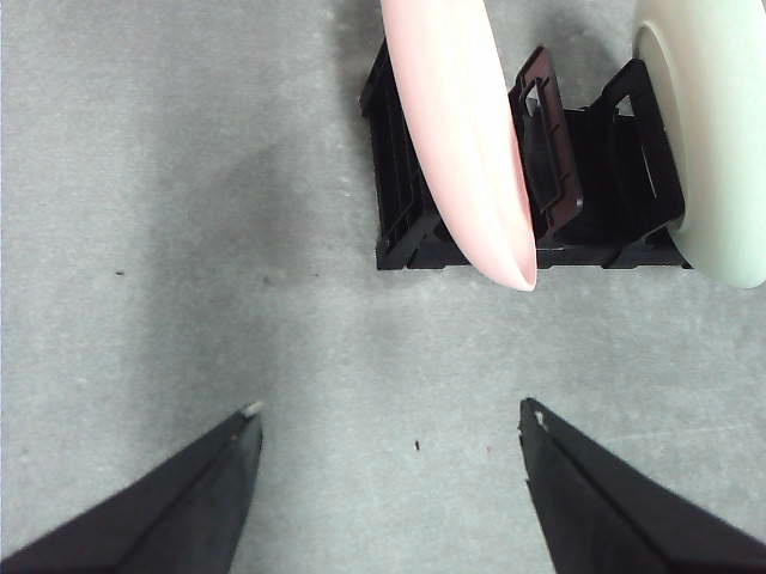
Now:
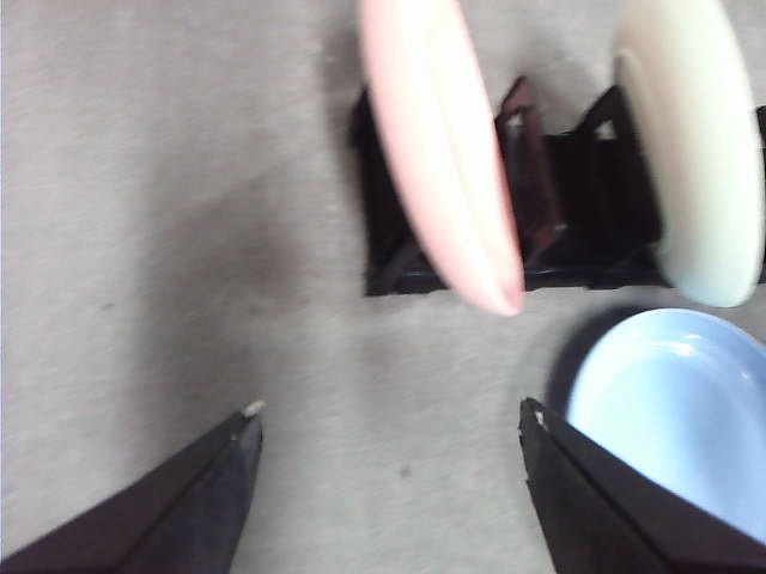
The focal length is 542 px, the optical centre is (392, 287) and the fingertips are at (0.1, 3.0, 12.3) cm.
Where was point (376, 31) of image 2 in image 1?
[395, 3]
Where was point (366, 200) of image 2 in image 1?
[379, 173]
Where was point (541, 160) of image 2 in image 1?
[558, 135]
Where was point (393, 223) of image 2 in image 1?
[407, 196]
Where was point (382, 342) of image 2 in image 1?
[394, 316]
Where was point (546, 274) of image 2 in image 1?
[563, 251]
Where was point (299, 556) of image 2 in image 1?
[310, 525]
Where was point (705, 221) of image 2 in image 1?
[729, 199]
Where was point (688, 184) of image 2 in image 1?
[712, 160]
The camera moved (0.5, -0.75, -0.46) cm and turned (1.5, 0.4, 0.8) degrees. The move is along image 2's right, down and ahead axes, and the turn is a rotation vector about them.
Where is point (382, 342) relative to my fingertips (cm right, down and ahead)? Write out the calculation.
Match in image 1: (394, 316)
Lens distortion: small
Without the rotation = (394, 316) rotated by (-1.5, -0.4, -0.8) degrees = (391, 330)
Disparity in y = 330 - 342 = -12 px
Pixels from centre = 330 - 287 = 43 px
Depth = (focal length * move down - pixels from centre * move ahead) / disparity = (542 * (-0.75) - 43 * (-0.46)) / (-12) = (-406.5 - (-19.78)) / (-12) = -386.72 / (-12) = 32.2 cm
Right of the camera = (x - centre x) * depth / focal length = (382 - 392) * 32.2 / 542 = -0.6 cm
Down from the camera = (y - centre y) * depth / focal length = (342 - 287) * 32.2 / 542 = 3.3 cm
From the fingertips = (right, down, depth) - fingertips = (-0.6, 3.3, 32.2) - (0.1, 3.0, 12.3) = (-0.7, 0.3, 19.9) cm
Is that point where the fingertips would close? no
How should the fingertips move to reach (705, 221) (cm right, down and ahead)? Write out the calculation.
Match in image 1: (729, 199)
Lens distortion: small
Without the rotation = (729, 199) rotated by (-1.5, -0.4, -0.8) degrees = (721, 209)
Disparity in x = 721 - 705 = 16 px
Pixels from centre = 721 - 392 = 329 px
Depth = (focal length * move right - pixels from centre * move ahead) / disparity = (542 * 0.5 - 329 * (-0.46)) / 16 = (271 - (-151.34)) / 16 = 422.34 / 16 = 26.4 cm
Right of the camera = (x - centre x) * depth / focal length = (705 - 392) * 26.4 / 542 = 15.2 cm
Down from the camera = (y - centre y) * depth / focal length = (221 - 287) * 26.4 / 542 = -3.2 cm
From the fingertips = (right, down, depth) - fingertips = (15.2, -3.2, 26.4) - (0.1, 3.0, 12.3) = (15.1, -6.2, 14.1) cm
Is that point where the fingertips would close? no
